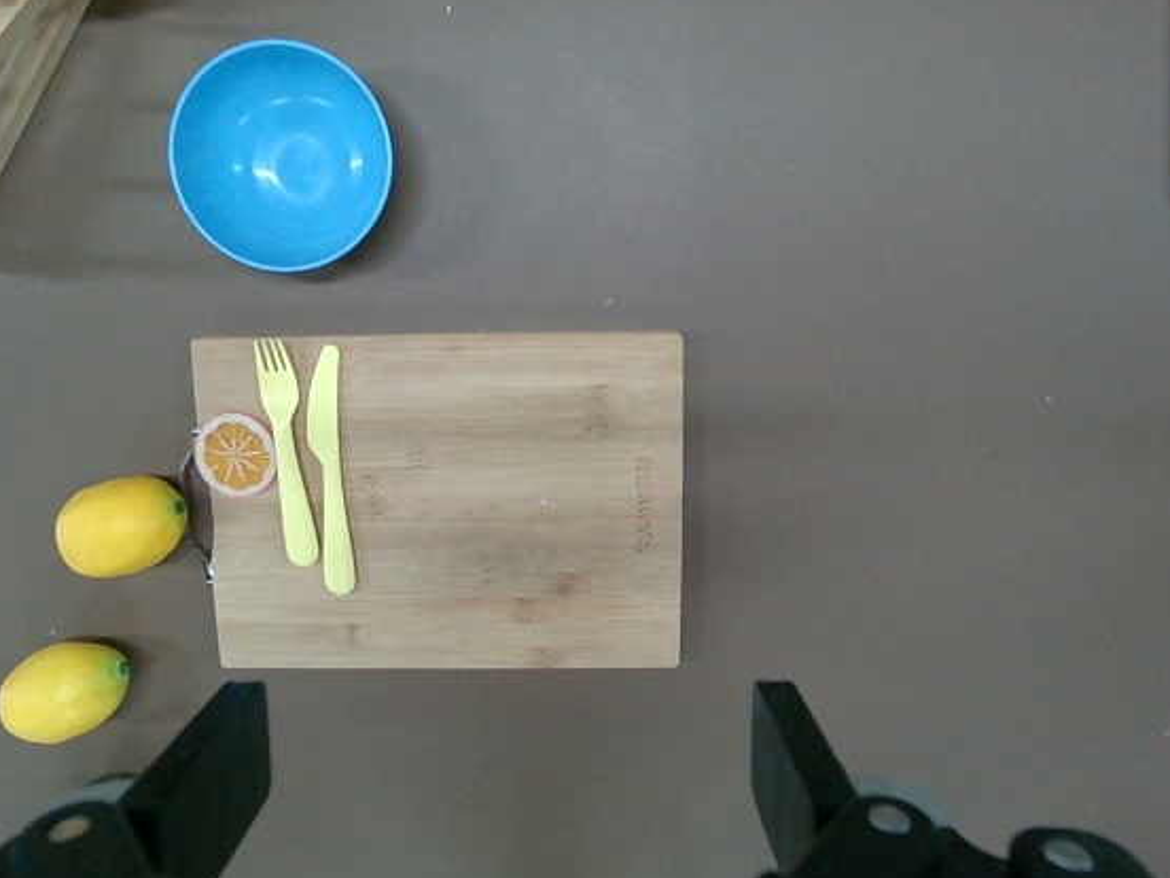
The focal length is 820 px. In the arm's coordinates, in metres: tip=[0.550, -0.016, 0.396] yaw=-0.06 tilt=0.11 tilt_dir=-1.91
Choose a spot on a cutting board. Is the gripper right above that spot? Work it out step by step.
Cutting board: pixel (511, 463)
Spot straight below the gripper: (566, 367)
Error right in the image ≈ -0.039 m
Error up in the image ≈ -0.065 m
Image right, in the arm's axes = (cos(yaw), sin(yaw)) = (cos(-0.06), sin(-0.06)) = (0.998, -0.060)
Image up, in the arm's axes = (-sin(yaw), cos(yaw)) = (0.060, 0.998)
Move = error right * image right + error up * image up = -0.039 * (0.998, -0.060) + (-0.065) * (0.060, 0.998) = (-0.043, -0.063) m
New position = tip + move = (0.550, -0.016) + (-0.043, -0.063) = (0.507, -0.079) m
Distance to move = sqrt((-0.043)^2 + (-0.063)^2) = 0.076 m
Lined up (within 0.02 m)? 0.076 >= 0.02, so no
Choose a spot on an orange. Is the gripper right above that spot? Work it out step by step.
Orange: pixel (234, 448)
Spot straight below the gripper: (566, 367)
Error right in the image ≈ -0.226 m
Error up in the image ≈ -0.050 m
Image right, in the arm's axes = (cos(yaw), sin(yaw)) = (cos(-0.06), sin(-0.06)) = (0.998, -0.060)
Image up, in the arm's axes = (-sin(yaw), cos(yaw)) = (0.060, 0.998)
Move = error right * image right + error up * image up = -0.226 * (0.998, -0.060) + (-0.050) * (0.060, 0.998) = (-0.229, -0.036) m
New position = tip + move = (0.550, -0.016) + (-0.229, -0.036) = (0.321, -0.052) m
Distance to move = sqrt((-0.229)^2 + (-0.036)^2) = 0.232 m
Lined up (within 0.02 m)? 0.232 >= 0.02, so no
